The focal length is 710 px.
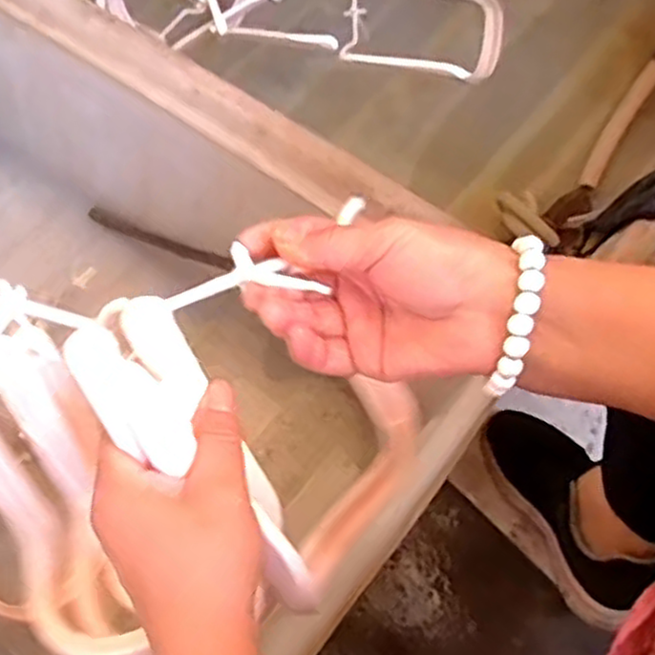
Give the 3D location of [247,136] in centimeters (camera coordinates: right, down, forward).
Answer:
(-8.4, -18.7, 73.5)

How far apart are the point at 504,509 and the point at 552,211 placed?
1.183 feet

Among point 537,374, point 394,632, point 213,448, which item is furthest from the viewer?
point 394,632

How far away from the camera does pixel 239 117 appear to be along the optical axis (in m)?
0.74

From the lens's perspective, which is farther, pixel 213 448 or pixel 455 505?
pixel 455 505

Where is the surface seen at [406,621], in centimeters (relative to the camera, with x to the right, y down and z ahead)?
(8.2, 31.3, 74.1)

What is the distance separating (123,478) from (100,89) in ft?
2.01

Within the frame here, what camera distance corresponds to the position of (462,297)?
1.133 feet

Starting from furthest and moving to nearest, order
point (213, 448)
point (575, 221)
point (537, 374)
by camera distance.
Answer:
point (575, 221) → point (537, 374) → point (213, 448)

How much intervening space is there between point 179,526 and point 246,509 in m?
0.03

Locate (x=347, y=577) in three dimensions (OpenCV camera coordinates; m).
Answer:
(0.014, 0.190, 0.526)

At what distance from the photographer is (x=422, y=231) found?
344 millimetres

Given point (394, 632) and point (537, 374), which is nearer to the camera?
point (537, 374)

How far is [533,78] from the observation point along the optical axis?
113.3 cm

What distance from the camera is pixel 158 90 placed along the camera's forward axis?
764mm

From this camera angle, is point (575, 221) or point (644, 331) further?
point (575, 221)

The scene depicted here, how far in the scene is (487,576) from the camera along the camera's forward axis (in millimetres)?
774

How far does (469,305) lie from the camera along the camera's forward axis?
345mm

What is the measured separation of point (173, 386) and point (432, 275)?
0.13m

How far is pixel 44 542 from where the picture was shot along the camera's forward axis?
432mm

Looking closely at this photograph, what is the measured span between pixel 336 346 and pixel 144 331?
10.2 cm

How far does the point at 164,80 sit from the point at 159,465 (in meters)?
0.56

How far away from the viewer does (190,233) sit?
0.89m
